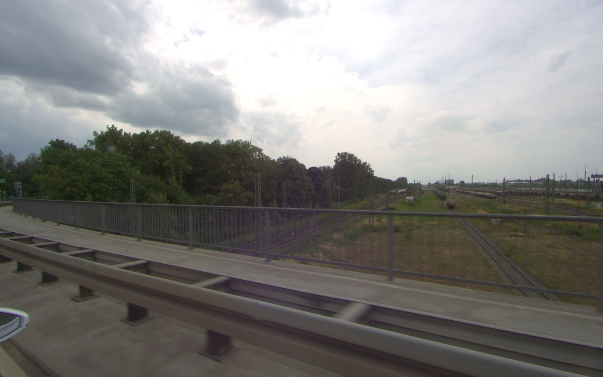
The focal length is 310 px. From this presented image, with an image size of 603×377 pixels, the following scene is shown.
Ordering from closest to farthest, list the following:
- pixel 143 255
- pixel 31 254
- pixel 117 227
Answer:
pixel 31 254
pixel 143 255
pixel 117 227

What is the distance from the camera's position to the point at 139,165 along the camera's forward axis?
71.5 metres

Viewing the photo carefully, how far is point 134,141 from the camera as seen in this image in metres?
73.2

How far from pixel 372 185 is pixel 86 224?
204 ft

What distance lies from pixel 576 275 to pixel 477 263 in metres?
9.35

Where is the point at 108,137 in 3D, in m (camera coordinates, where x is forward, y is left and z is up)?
(69.70, 43.62, 12.35)

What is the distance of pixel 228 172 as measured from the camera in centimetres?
7620

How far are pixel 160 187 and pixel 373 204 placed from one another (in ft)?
147

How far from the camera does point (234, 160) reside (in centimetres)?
7857

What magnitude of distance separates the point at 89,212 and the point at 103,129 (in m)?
72.0

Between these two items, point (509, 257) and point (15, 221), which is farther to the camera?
point (509, 257)

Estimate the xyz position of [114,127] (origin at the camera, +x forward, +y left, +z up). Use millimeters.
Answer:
(69786, 42507, 14520)

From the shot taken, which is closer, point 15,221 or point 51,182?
point 15,221

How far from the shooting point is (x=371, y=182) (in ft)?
225

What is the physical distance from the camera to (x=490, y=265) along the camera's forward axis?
124 feet

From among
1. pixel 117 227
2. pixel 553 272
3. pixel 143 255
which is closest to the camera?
pixel 143 255

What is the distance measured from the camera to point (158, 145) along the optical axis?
253 ft

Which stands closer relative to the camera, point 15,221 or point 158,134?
point 15,221

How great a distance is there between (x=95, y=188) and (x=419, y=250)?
5283 cm

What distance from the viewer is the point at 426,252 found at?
45397 mm

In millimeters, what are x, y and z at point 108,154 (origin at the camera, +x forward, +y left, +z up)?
(59840, 37473, 7400)

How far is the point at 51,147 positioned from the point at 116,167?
13040mm

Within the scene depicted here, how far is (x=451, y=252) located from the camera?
45.3m
